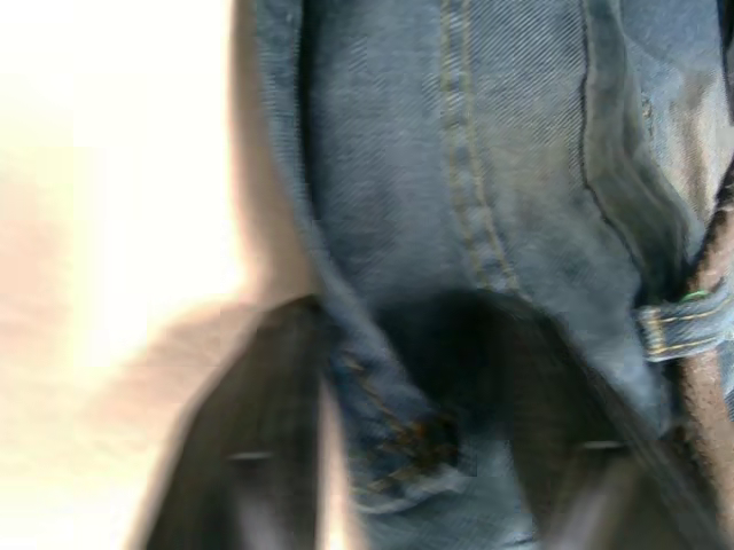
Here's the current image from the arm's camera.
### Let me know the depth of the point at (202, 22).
approx. 8.9 cm

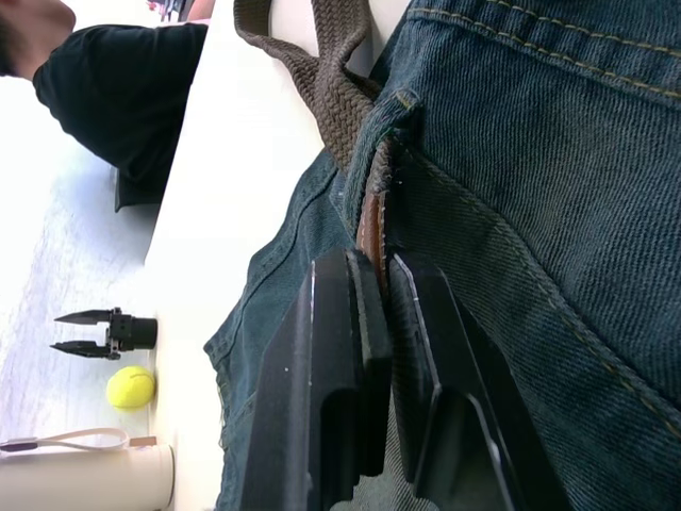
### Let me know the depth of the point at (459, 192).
approx. 10.9 cm

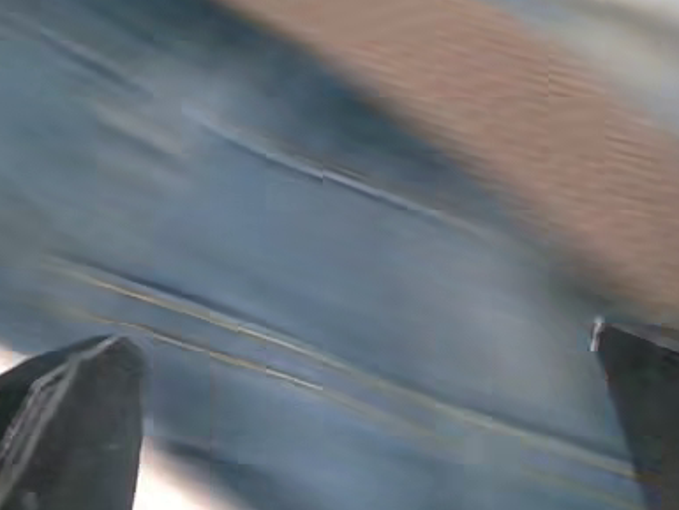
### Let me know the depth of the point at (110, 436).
approx. 8.4 cm

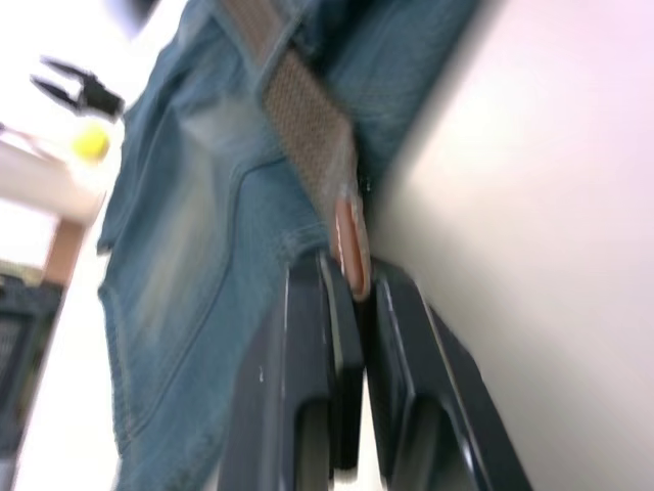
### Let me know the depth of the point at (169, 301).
approx. 26.5 cm

